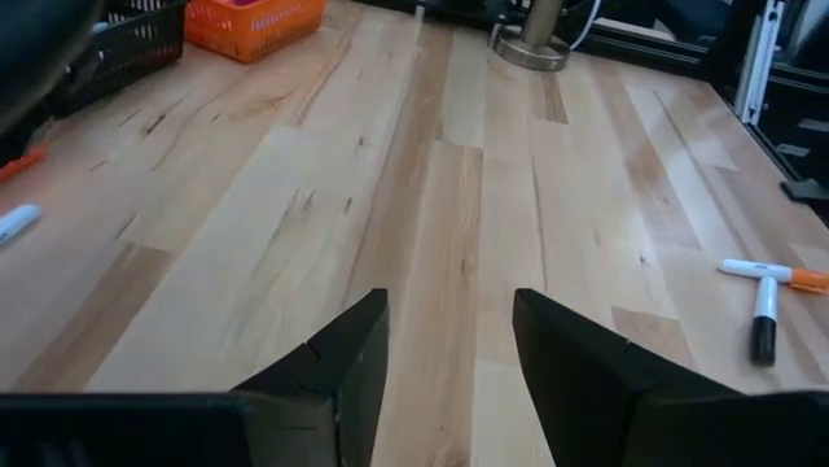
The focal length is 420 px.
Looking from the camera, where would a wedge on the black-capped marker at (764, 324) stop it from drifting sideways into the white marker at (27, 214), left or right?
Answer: left
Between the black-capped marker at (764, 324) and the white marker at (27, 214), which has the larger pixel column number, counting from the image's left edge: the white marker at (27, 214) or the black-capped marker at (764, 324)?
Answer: the black-capped marker
